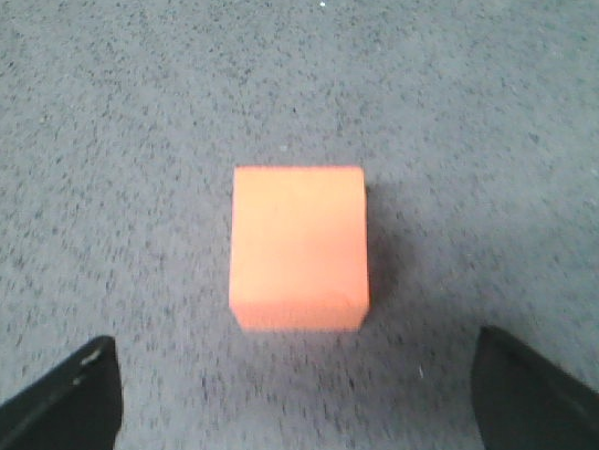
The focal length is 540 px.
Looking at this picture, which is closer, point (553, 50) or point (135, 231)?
point (135, 231)

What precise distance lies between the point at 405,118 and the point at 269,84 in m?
0.086

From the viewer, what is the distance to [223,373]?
0.902 ft

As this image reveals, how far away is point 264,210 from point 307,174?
1.04 inches

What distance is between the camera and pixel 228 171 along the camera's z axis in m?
0.315

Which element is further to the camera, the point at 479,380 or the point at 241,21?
the point at 241,21

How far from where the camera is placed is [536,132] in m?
0.325

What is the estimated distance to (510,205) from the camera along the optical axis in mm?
308

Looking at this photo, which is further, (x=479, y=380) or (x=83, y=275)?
(x=83, y=275)

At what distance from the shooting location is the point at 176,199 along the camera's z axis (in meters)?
0.308

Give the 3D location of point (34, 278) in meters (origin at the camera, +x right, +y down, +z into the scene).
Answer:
(-0.141, 0.028, 0.292)

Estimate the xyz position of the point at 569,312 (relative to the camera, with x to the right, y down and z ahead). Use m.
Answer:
(0.141, 0.045, 0.287)

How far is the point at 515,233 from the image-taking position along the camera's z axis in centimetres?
30.3

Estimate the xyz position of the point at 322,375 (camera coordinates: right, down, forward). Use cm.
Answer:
(1.1, 7.6, 27.5)

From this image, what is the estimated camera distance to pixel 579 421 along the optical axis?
7.9 centimetres

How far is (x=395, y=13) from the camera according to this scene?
0.356m

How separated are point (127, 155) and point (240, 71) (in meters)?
0.087

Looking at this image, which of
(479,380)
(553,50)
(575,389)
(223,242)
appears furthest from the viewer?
(553,50)

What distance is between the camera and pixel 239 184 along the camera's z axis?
24.5 centimetres

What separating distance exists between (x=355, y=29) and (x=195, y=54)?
0.104m

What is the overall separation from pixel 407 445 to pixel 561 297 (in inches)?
4.43

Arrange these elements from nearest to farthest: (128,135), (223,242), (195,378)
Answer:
1. (195,378)
2. (223,242)
3. (128,135)
